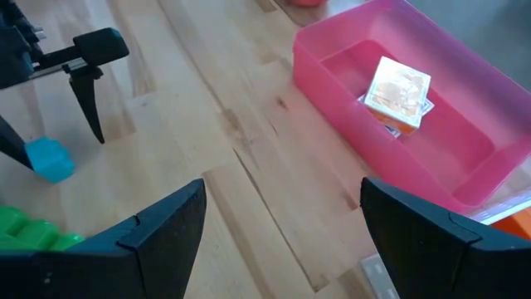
[request] The card pack: offset from the fingertips, in the hand frame?
[reply] I can touch the card pack with my fingertips by moving 15.1 centimetres to the right, 1.1 centimetres up and 23.1 centimetres forward.
[request] you're the gripper. is the pink tray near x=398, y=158 less than 31 centimetres from your fingertips?
[reply] yes
